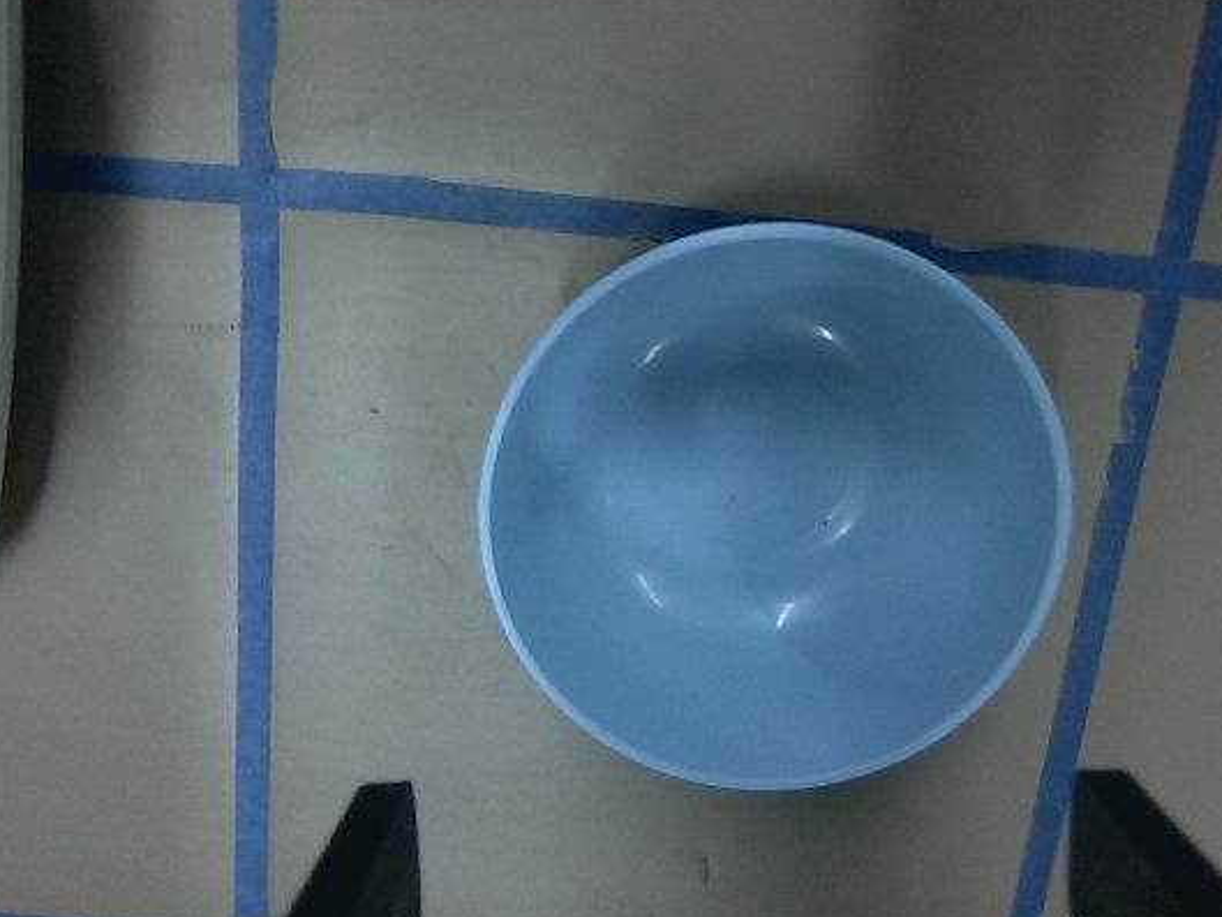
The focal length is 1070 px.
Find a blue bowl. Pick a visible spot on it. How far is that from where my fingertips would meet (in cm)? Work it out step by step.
Where the fingertips would meet: at (736, 799), depth ≈ 16.0 cm
Blue bowl: at (777, 502), depth ≈ 29.6 cm
Forward = object depth − fingertip depth = 29.6 − 16.0 = 13.6 cm
Right of the fingertips ≈ 2.2 cm
Down from the fingertips ≈ -3.3 cm
Distance = √(forward² + right² + down²) = √(13.6² + 2.2² + (-3.3)²) = 14.2 cm
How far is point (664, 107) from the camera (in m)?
0.272
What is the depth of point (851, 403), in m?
0.284
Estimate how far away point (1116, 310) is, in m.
0.285
